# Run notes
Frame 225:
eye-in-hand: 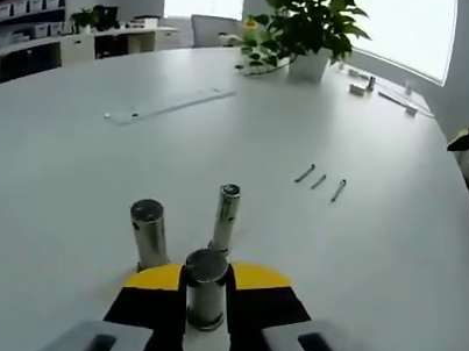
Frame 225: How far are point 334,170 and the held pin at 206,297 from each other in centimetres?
26.7 cm
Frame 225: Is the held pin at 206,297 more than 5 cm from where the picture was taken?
yes
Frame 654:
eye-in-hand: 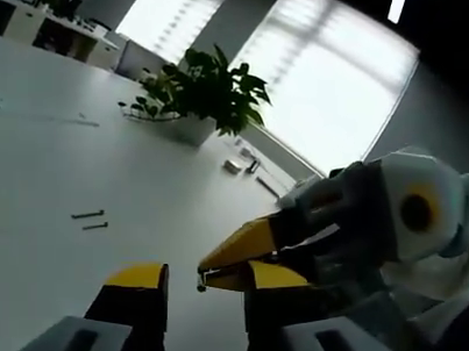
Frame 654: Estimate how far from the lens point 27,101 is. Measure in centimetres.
35.2 cm
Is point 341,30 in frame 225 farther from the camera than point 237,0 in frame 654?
no
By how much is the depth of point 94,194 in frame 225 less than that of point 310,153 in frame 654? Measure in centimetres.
224.5 cm
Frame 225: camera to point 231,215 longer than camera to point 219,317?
yes
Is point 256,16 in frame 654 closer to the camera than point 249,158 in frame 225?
no
